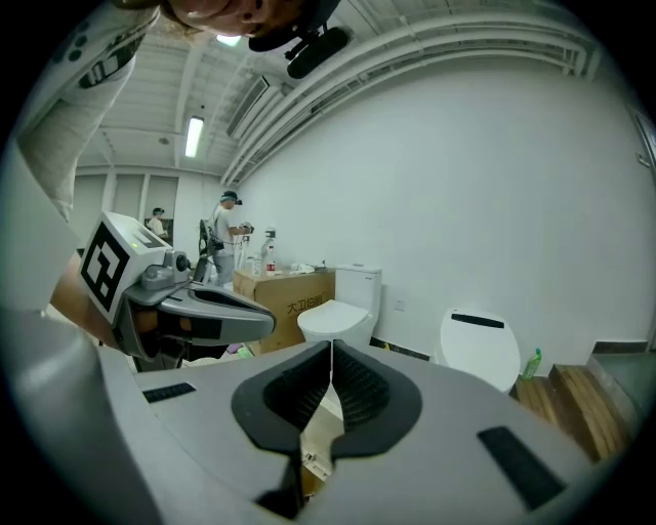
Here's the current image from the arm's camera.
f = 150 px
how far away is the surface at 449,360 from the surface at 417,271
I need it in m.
Somewhere around 0.727m.
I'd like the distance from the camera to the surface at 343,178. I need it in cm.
Roughly 148.5cm.
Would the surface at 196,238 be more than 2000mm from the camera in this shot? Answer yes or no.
yes
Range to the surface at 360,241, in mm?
1409mm from the camera.
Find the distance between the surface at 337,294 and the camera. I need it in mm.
I'd say 1291mm.
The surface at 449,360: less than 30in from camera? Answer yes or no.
yes
